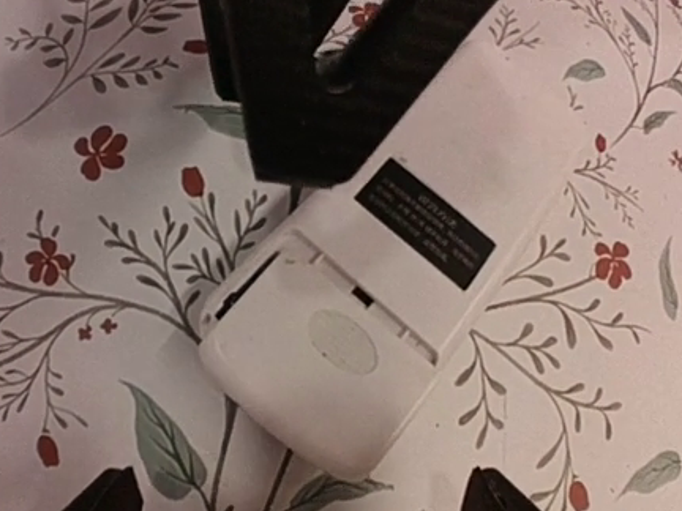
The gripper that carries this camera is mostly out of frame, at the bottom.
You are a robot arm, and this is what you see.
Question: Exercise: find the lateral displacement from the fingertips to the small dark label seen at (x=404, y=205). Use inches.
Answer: right: 1

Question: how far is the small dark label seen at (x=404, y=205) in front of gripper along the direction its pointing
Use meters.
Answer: 0.06

